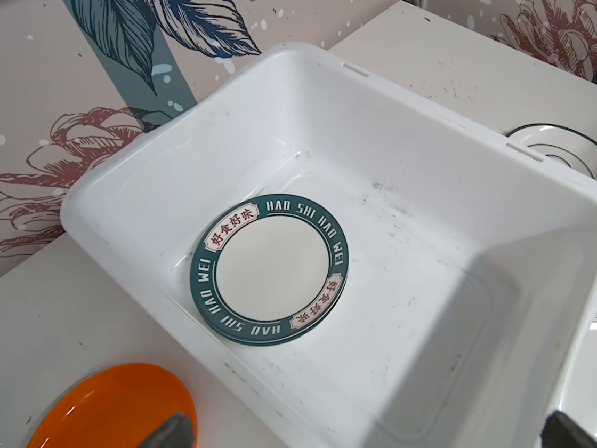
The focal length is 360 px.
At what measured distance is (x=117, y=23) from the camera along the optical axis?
472 millimetres

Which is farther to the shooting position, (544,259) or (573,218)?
(544,259)

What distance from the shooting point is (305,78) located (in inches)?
18.02

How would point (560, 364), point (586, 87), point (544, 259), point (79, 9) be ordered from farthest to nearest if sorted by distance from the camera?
point (586, 87) > point (79, 9) > point (544, 259) > point (560, 364)

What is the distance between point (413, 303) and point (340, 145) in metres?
0.221

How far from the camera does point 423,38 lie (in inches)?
27.15

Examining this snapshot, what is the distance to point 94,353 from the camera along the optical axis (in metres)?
0.435

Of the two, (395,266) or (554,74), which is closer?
(395,266)

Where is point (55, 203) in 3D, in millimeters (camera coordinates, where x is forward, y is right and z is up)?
(526, -300, 25)

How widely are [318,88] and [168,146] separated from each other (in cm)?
18.6

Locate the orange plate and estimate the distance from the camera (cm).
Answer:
(88, 437), 38.1 cm

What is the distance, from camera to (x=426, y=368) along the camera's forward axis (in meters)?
0.365

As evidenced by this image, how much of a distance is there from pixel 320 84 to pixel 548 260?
327mm

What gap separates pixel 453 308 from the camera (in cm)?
39.4

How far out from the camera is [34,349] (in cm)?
44.9

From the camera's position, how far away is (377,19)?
0.739 meters

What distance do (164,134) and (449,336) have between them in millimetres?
361

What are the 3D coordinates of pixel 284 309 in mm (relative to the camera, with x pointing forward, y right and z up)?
(418, -12, -90)
